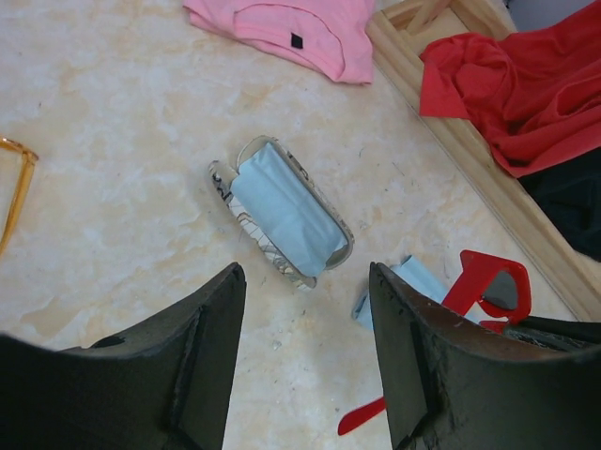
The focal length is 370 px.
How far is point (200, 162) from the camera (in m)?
0.397
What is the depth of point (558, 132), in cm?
37.4
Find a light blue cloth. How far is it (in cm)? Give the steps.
Position in the image: (285, 210)
Edges: (245, 161), (326, 260)
Size in the image = √((326 − 245)² + (260 − 161)²) = 128 px
Actual size ≈ 13.9 cm
Distance from the camera = focal length × actual size ÷ size in the image = 370 × 13.9 ÷ 128 = 40.2 cm
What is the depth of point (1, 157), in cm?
33.5
